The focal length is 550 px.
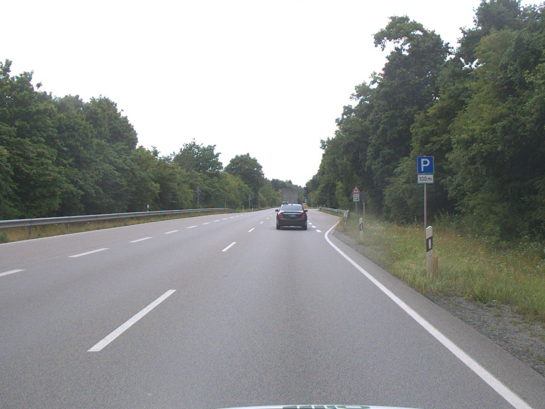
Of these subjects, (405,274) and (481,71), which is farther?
(481,71)

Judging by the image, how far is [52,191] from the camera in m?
31.7

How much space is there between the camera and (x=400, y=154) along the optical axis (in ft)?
148

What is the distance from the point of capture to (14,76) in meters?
32.4

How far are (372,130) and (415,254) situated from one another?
114ft

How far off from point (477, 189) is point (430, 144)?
8.32 metres

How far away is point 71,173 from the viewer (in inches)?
1372

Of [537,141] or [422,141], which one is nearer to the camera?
[537,141]

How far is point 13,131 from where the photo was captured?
1200 inches

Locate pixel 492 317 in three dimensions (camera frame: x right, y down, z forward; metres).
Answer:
(3.12, 1.53, 7.67)

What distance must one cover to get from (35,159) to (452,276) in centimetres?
2666

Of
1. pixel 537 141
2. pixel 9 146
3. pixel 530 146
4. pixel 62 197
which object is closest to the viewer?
pixel 537 141

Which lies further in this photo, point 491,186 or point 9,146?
point 9,146

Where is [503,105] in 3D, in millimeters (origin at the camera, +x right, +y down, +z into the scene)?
(8109, -3302, 18947)

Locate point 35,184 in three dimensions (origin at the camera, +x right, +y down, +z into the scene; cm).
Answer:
(-1316, -106, 3118)

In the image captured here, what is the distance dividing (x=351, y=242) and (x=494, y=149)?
657cm

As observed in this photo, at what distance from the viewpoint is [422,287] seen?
9.87 meters

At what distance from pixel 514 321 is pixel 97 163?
112ft

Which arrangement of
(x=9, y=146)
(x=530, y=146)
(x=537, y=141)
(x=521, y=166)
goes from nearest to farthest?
(x=537, y=141)
(x=530, y=146)
(x=521, y=166)
(x=9, y=146)

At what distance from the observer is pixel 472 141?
20642 mm

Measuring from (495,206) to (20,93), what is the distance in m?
27.6

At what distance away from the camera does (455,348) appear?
5.71m

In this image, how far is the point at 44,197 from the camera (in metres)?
32.2
